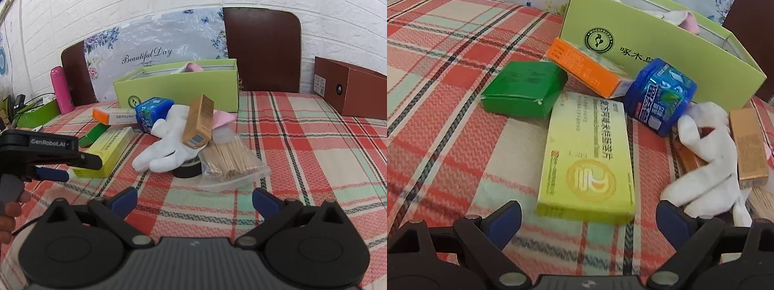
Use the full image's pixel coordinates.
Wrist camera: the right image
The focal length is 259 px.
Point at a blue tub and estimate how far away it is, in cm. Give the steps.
Pixel: (661, 95)
Edges: (634, 80), (684, 112)
Apparent span = √((684 - 634)² + (112 - 80)²) = 59 px
True span ≈ 5.8 cm
Depth = focal length × true span / apparent span = 259 × 5.8 / 59 = 25.5 cm
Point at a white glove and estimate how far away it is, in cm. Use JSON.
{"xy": [707, 173], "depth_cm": 20.3}
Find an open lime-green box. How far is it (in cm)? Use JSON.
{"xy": [665, 52], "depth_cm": 29.0}
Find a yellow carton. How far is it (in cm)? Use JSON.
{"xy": [588, 163], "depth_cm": 18.3}
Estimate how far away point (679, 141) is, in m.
0.251
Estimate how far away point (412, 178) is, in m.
0.150
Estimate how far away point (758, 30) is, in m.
0.383
